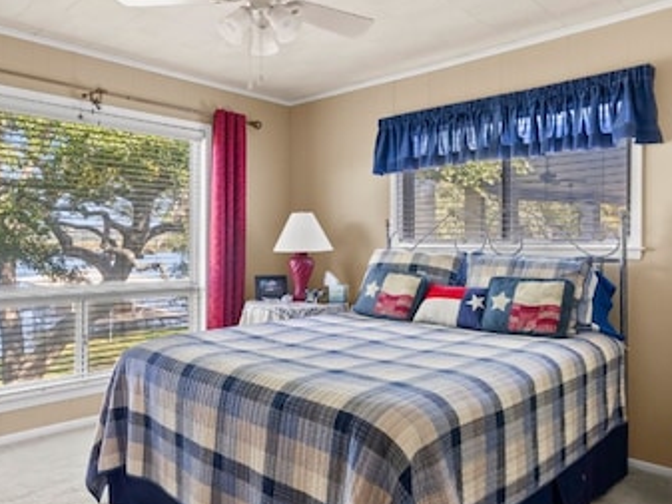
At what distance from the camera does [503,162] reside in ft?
13.1

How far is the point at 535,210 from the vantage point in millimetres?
3824

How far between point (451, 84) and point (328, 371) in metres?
2.72

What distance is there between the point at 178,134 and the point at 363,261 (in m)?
1.78

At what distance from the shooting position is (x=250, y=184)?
16.1ft

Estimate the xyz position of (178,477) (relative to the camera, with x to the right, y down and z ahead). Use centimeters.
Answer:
(-64, 91, 229)

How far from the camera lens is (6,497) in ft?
9.14

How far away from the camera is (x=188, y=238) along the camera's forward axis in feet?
15.1

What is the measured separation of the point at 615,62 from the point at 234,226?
2.85 m

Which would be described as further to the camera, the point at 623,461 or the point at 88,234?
the point at 88,234

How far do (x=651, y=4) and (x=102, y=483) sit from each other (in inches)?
149

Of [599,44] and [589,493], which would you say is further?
[599,44]

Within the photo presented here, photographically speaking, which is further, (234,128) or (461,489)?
(234,128)

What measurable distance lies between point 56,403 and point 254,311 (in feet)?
4.88

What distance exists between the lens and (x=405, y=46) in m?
3.90

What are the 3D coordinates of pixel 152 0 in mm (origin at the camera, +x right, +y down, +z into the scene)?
(-767, -1044, 2378)

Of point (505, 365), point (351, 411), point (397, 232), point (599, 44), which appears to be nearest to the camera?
point (351, 411)

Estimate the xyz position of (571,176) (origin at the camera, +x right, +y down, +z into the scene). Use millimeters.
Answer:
(1446, -468, 3677)

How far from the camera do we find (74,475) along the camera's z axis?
3078 mm

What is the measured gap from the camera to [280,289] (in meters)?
4.73

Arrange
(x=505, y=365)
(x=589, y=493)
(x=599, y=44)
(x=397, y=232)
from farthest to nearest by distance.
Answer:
1. (x=397, y=232)
2. (x=599, y=44)
3. (x=589, y=493)
4. (x=505, y=365)

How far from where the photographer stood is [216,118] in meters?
4.58

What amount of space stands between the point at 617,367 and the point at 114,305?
128 inches
